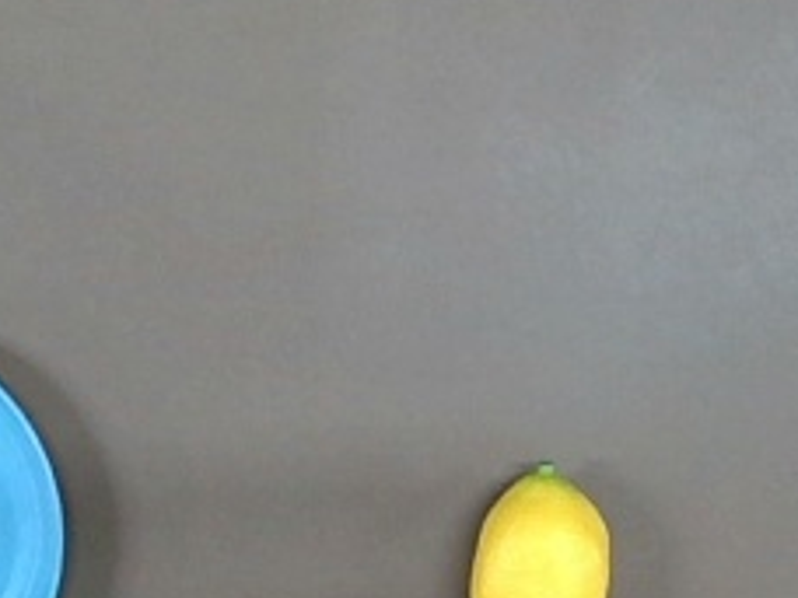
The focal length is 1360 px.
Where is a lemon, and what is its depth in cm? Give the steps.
Position in the image: (547, 547)
Edges: (474, 568), (607, 568)
Size in pixels = 607 - 474 = 133 px
Real size ~ 5.7 cm
Distance = focal length * real size / size in pixels = 1360 * 5.7 / 133 = 58.3 cm
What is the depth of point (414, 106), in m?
0.630
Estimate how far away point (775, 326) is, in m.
0.635
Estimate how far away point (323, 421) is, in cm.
63.5
